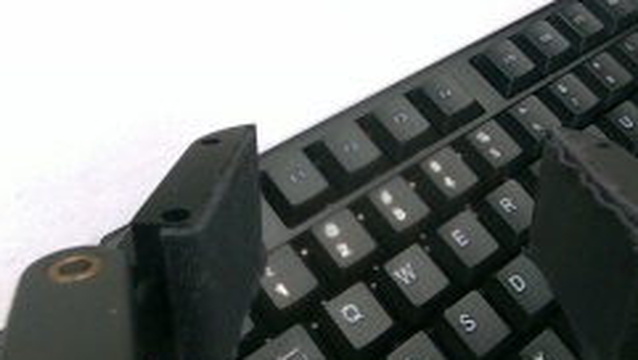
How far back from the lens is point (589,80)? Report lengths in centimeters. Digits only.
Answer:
19.1
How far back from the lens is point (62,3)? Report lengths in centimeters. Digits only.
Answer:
21.3
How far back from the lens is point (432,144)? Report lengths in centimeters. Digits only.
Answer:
17.4
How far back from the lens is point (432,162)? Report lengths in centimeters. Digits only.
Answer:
16.5
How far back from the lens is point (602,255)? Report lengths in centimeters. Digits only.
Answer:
8.7
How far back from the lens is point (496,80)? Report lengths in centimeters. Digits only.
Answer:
18.9
